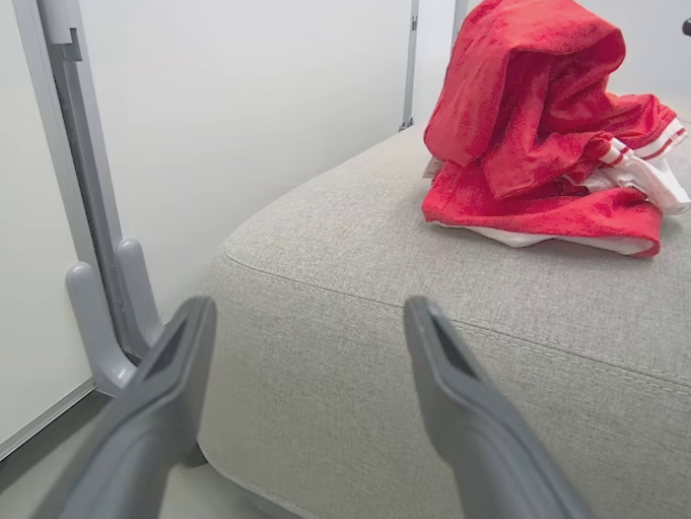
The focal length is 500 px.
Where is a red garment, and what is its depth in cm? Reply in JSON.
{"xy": [529, 117], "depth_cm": 32.6}
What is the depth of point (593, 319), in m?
0.295
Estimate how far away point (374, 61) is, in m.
1.219
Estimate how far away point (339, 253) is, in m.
0.383
